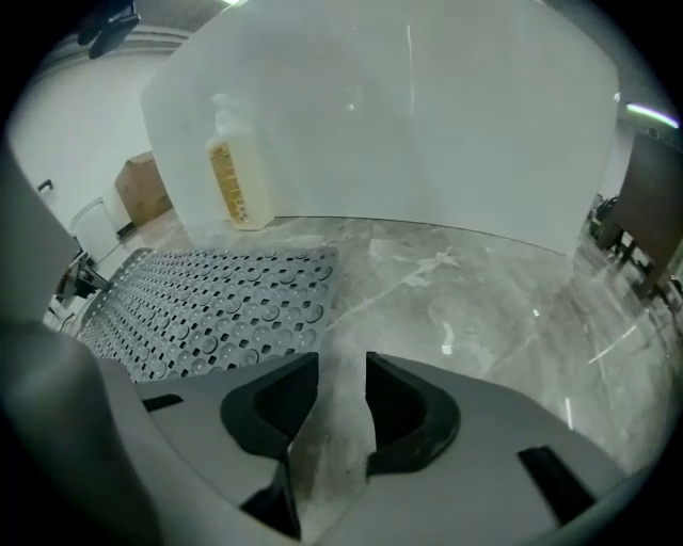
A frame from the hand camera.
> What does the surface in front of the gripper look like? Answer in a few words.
Shiny grey marble-look surface
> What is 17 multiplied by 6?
17 multiplied by 6 is 102.
> Tell me how far into the scene the spot at pixel (224, 283) sits, measured from the camera. (in centimetres)
21.7cm
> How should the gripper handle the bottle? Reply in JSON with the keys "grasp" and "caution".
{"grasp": "close the fingers around the sides of the body and keep it upright", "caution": "squeeze gently, as it may hold liquid"}
> What's the depth to the mat seen at (213, 309) (centimetres)?
18.0cm
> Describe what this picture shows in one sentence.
A wide-angle view past a gripper's two dark fingers shows a grey textured mat with holes and a pale bottle with a yellow label on a glossy marbled surface, in front of a curved-looking white panel.
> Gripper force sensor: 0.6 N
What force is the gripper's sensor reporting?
The gripper's force sensor is reporting 0.6 N.
